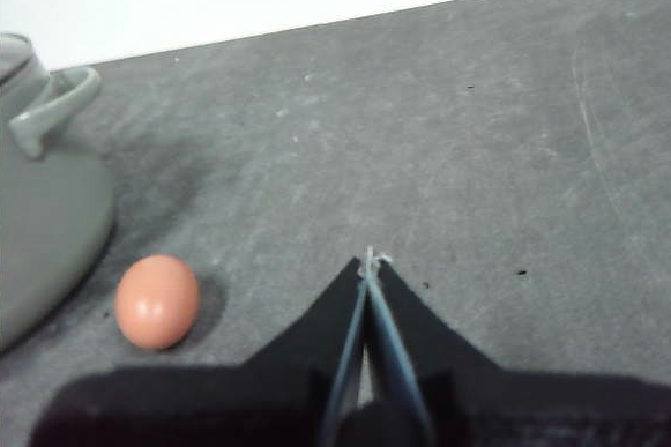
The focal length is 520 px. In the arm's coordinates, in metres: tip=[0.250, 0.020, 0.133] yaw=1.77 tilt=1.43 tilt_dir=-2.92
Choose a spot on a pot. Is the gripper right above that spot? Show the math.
Pot: at (40, 205)
Going straight down, the gripper lands: below the picture
Error right in the picture ≈ -0.198 m
Error up in the picture ≈ 0.147 m
Picture right, in the arm's axes = (cos(yaw), sin(yaw)) = (cos(1.77), sin(1.77)) = (-0.198, 0.980)
Picture up, in the arm's axes = (-sin(yaw), cos(yaw)) = (-0.980, -0.198)
Move = error right · picture right + error up · picture up = -0.198 · (-0.198, 0.980) + 0.147 · (-0.980, -0.198) = (-0.105, -0.223) m
New position = tip + move = (0.250, 0.020) + (-0.105, -0.223) = (0.145, -0.203) m
Distance to move = √((-0.105)² + (-0.223)²) = 0.246 m
Lined up (within 0.02 m)? 0.246 ≥ 0.02, so no
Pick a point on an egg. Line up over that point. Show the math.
Egg: at (157, 300)
Going straight down, the gripper lands: below the picture
Error right in the picture ≈ -0.128 m
Error up in the picture ≈ 0.100 m
Picture right, in the arm's axes = (cos(yaw), sin(yaw)) = (cos(1.77), sin(1.77)) = (-0.198, 0.980)
Picture up, in the arm's axes = (-sin(yaw), cos(yaw)) = (-0.980, -0.198)
Move = error right · picture right + error up · picture up = -0.128 · (-0.198, 0.980) + 0.100 · (-0.980, -0.198) = (-0.073, -0.145) m
New position = tip + move = (0.250, 0.020) + (-0.073, -0.145) = (0.177, -0.125) m
Distance to move = √((-0.073)² + (-0.145)²) = 0.162 m
Lined up before the move (within 0.02 m)? 0.162 ≥ 0.02, so no
